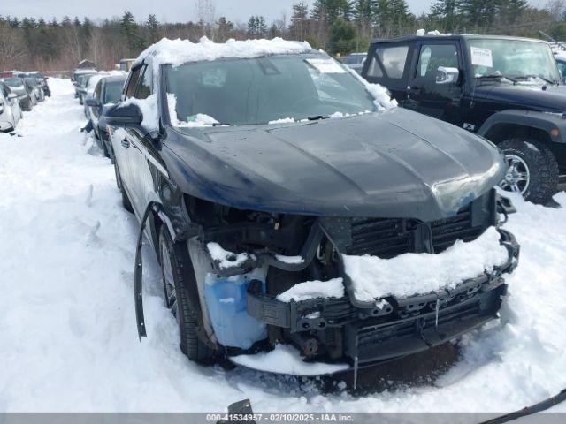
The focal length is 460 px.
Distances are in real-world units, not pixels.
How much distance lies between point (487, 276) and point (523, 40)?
4.93 meters

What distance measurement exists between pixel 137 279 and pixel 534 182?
4.41 m

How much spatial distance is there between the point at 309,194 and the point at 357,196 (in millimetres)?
227

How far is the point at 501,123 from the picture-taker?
539 centimetres

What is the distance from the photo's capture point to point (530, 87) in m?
5.64

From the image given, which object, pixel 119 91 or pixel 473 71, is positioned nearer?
pixel 473 71

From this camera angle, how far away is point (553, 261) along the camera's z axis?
3.82 meters

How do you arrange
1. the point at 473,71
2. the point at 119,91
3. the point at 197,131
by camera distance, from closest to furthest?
the point at 197,131 < the point at 473,71 < the point at 119,91

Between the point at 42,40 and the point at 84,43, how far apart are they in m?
11.0

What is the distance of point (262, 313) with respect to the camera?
219 cm

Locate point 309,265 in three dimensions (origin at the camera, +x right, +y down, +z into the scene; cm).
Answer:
(14, 27, 235)

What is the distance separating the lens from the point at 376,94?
388cm

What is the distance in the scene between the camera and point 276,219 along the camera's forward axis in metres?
2.45

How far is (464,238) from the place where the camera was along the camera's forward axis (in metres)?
2.63

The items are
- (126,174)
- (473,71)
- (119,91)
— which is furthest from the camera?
(119,91)

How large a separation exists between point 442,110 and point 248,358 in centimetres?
472

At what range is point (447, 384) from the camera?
2.55 m

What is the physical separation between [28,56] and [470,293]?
7567 centimetres

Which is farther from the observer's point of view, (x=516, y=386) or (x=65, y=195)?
(x=65, y=195)

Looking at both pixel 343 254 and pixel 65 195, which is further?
pixel 65 195

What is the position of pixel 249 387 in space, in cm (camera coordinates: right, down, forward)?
(-18, 96, 253)

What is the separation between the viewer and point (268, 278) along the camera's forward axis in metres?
2.35

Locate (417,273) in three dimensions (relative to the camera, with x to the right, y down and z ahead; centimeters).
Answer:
(65, 29, 222)
